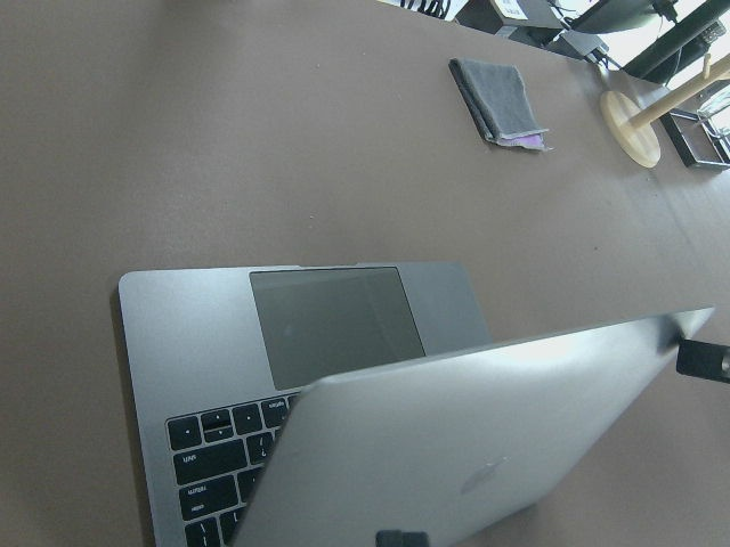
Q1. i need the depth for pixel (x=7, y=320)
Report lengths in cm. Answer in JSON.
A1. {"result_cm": 28.5}

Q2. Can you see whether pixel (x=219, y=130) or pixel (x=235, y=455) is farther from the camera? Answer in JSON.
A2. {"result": "pixel (x=219, y=130)"}

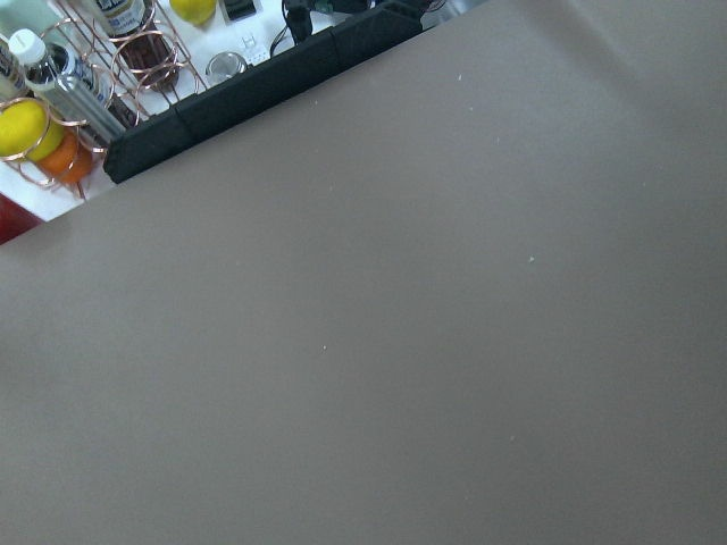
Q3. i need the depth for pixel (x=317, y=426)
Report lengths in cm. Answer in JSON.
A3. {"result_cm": 47.1}

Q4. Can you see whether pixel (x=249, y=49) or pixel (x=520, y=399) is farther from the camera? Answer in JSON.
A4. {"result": "pixel (x=249, y=49)"}

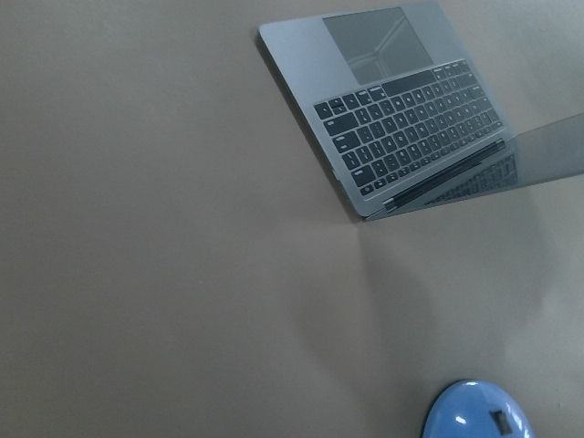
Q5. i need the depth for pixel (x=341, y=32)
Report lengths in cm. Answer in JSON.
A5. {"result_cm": 45.9}

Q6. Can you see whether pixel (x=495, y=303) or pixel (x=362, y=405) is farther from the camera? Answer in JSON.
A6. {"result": "pixel (x=495, y=303)"}

